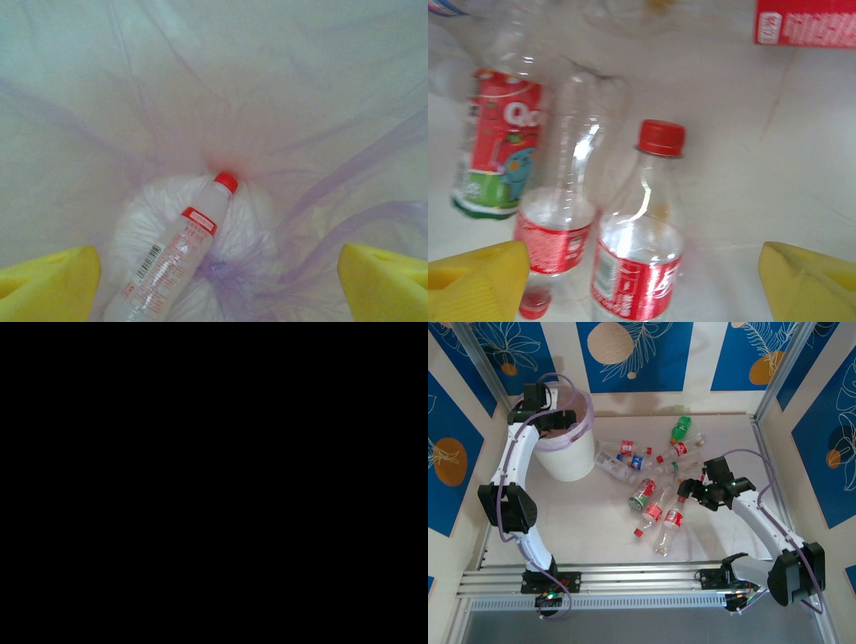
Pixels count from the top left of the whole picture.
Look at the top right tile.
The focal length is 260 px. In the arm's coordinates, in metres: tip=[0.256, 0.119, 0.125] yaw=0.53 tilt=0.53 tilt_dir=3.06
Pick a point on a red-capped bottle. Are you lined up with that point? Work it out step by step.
Red-capped bottle: pixel (642, 262)
Spot straight below the gripper: (710, 184)
Gap right in the picture: about -0.027 m
Gap up in the picture: about -0.040 m
Picture right, in the arm's axes = (cos(yaw), sin(yaw)) = (cos(0.53), sin(0.53)) = (0.863, 0.506)
Picture up, in the arm's axes = (-sin(yaw), cos(yaw)) = (-0.506, 0.863)
Move = gap right * picture right + gap up * picture up = -0.027 * (0.863, 0.506) + (-0.040) * (-0.506, 0.863) = (-0.003, -0.048) m
Target = tip + move = (0.256, 0.119) + (-0.003, -0.048) = (0.253, 0.071) m
Length of the move = sqrt((-0.003)^2 + (-0.048)^2) = 0.048 m
Lined up (within 0.02 m)? 0.048 >= 0.02, so no
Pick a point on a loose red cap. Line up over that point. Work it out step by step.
Loose red cap: pixel (534, 304)
Spot straight below the gripper: (710, 184)
Gap right in the picture: about -0.152 m
Gap up in the picture: about -0.130 m
Picture right, in the arm's axes = (cos(yaw), sin(yaw)) = (cos(0.53), sin(0.53)) = (0.863, 0.506)
Picture up, in the arm's axes = (-sin(yaw), cos(yaw)) = (-0.506, 0.863)
Move = gap right * picture right + gap up * picture up = -0.152 * (0.863, 0.506) + (-0.130) * (-0.506, 0.863) = (-0.065, -0.189) m
Target = tip + move = (0.256, 0.119) + (-0.065, -0.189) = (0.191, -0.070) m
Length of the move = sqrt((-0.065)^2 + (-0.189)^2) = 0.200 m
Lined up before the move (within 0.02 m)? 0.200 >= 0.02, so no
